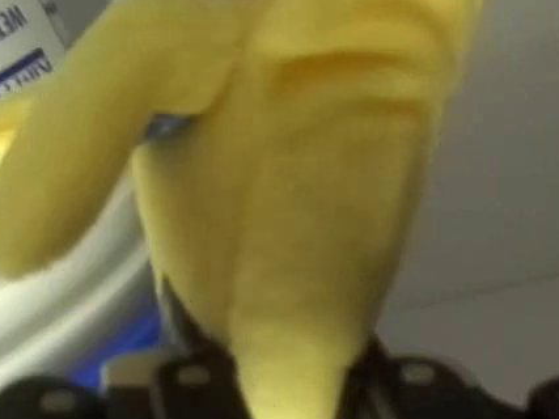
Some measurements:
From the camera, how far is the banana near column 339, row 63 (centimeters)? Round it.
15 centimeters

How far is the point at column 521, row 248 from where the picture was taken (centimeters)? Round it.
45 centimeters

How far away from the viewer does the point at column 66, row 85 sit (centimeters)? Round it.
15 centimeters

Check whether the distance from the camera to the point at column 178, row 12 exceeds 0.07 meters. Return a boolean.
True

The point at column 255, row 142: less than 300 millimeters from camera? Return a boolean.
True

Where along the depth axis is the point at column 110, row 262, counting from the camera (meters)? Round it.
0.27 meters

